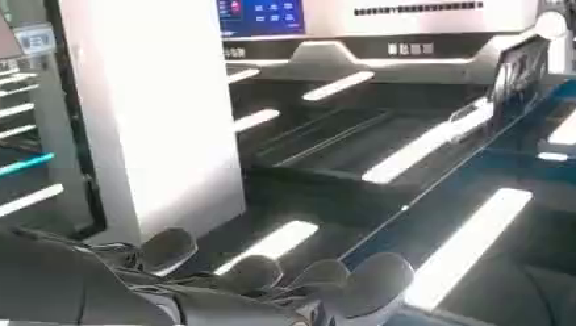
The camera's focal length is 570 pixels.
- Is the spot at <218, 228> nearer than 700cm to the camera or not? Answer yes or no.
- Yes
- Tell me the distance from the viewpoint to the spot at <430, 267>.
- 278cm
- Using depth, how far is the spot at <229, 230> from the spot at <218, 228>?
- 10cm
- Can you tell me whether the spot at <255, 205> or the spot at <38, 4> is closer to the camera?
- The spot at <38, 4>
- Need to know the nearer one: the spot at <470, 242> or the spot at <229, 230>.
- The spot at <470, 242>
